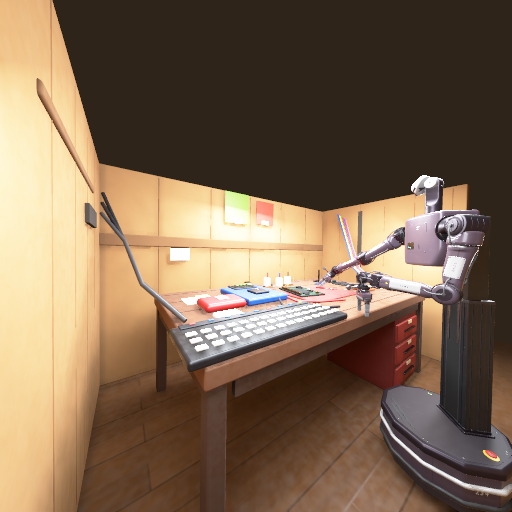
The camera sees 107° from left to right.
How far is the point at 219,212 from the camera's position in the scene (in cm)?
215.4

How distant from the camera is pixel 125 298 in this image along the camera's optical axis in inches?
65.72

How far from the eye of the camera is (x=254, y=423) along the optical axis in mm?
1263

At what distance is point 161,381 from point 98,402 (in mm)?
436

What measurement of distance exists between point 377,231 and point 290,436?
2429 mm

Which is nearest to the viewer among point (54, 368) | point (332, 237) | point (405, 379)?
point (54, 368)

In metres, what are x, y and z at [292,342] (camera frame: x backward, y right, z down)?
(-0.797, 0.153, 0.364)

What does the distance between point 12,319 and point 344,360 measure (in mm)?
2210

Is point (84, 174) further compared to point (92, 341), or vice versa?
point (92, 341)

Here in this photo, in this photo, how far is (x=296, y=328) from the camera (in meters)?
0.820

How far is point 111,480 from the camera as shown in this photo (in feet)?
3.080

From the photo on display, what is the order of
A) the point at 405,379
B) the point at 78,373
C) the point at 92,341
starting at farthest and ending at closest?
the point at 405,379 → the point at 92,341 → the point at 78,373

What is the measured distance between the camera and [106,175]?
5.163 ft

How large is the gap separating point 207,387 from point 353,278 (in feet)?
8.912

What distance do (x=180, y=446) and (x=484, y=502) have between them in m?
1.435

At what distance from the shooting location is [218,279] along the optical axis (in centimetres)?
216.8

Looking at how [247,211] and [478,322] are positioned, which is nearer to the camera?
[478,322]

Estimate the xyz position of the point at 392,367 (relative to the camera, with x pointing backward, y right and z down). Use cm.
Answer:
(-153.4, 110.5, 90.3)

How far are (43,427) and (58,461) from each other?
0.245 m

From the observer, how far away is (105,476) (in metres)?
0.955

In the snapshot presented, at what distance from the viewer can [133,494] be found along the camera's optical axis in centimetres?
88.6

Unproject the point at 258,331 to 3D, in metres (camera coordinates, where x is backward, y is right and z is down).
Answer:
(-0.743, 0.010, 0.296)

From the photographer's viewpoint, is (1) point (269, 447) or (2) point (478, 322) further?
(1) point (269, 447)
